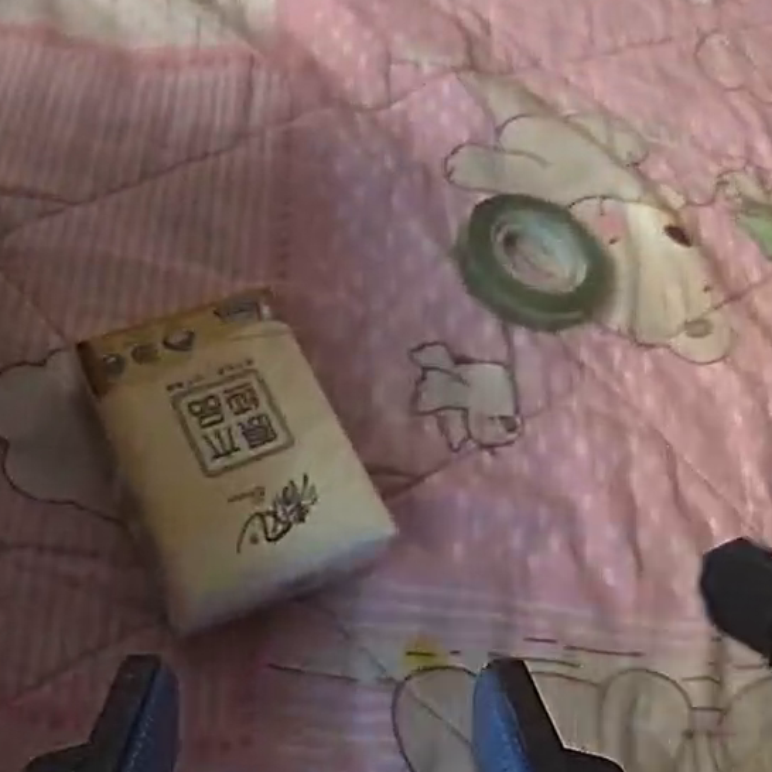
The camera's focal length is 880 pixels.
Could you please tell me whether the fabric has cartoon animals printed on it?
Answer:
Yes, it does.
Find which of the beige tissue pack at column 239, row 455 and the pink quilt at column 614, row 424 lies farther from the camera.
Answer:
It's the pink quilt.
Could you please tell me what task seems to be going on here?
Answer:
Possibly picking up items from a bed cover
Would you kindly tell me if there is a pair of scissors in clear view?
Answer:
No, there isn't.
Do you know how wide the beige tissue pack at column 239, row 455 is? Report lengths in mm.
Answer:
Looks like 53 mm.
